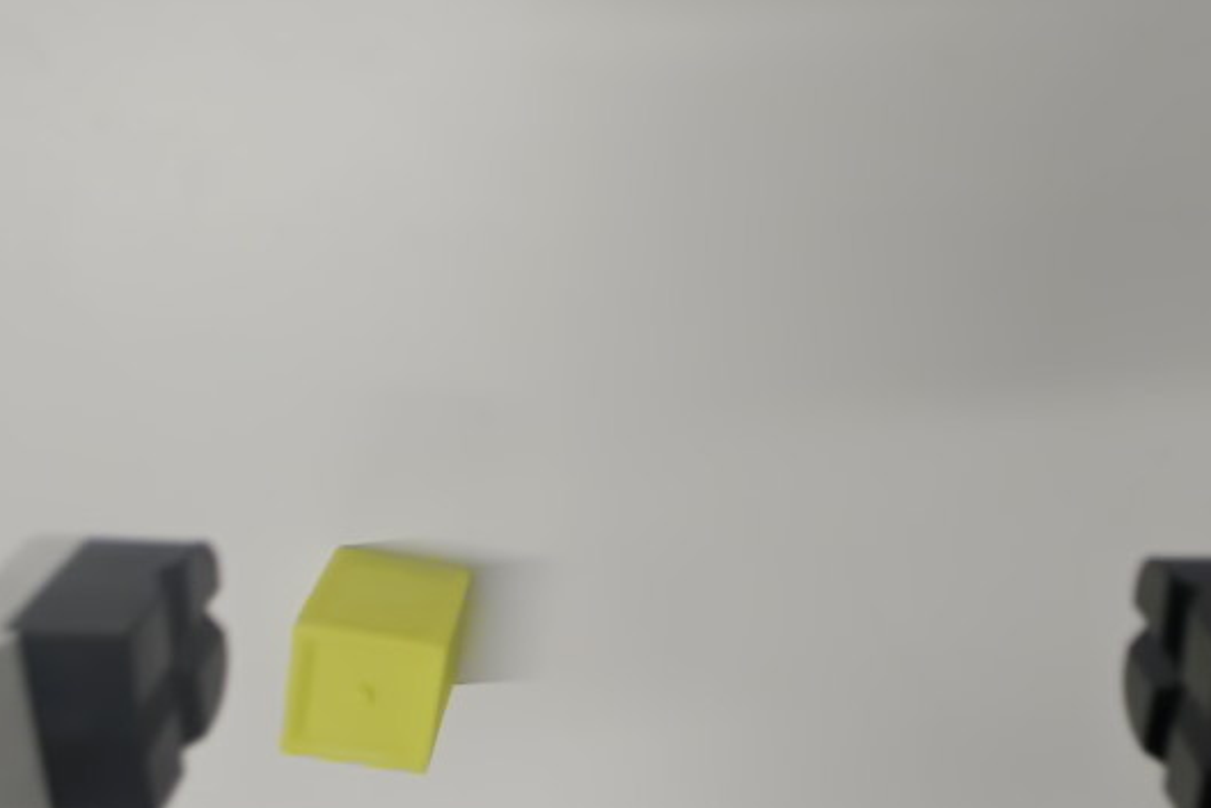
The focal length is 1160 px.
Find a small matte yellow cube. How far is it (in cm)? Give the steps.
Pixel: (376, 664)
Edge pixels: (356, 764), (393, 549)
Apparent span = sqrt((393 - 356)^2 + (764 - 549)^2) = 218 px
Actual span ≈ 7.8 cm
Depth = focal length * actual span / apparent span = 1160 * 7.8 / 218 = 41.5 cm
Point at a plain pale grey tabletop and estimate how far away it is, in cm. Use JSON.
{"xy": [692, 133], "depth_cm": 42.0}
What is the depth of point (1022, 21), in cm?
41.1
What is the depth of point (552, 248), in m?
0.430
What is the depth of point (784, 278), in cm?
43.3
